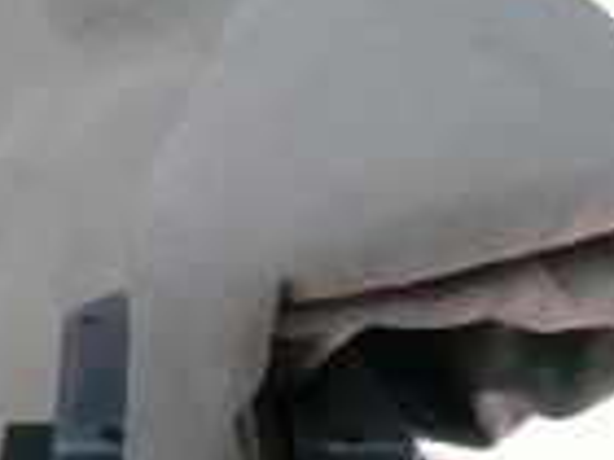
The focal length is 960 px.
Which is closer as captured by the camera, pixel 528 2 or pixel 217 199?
pixel 217 199

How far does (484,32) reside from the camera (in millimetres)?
101

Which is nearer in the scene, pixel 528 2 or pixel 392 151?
pixel 392 151

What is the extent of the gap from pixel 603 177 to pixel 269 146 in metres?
0.03

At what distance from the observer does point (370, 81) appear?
0.09 meters

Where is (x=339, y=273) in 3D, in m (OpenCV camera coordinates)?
(0.002, 0.004, 0.077)

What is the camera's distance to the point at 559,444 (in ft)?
1.04

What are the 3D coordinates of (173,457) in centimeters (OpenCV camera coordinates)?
(-1.0, 1.7, 7.1)

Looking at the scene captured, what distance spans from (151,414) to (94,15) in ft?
0.28

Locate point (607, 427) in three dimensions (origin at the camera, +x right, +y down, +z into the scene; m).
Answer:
(0.093, 0.063, 0.323)

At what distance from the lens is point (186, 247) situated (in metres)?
0.07

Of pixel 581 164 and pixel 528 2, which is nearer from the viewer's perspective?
pixel 581 164

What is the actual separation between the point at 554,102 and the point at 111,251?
0.06m

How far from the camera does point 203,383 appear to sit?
7.2cm

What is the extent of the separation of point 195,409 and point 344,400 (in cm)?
1.6

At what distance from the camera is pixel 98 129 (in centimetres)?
13.1

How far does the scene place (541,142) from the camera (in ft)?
0.29

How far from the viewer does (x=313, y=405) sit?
82 mm

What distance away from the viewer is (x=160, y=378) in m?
0.07

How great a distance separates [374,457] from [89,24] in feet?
0.29

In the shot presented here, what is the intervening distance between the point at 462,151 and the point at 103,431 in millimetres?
38
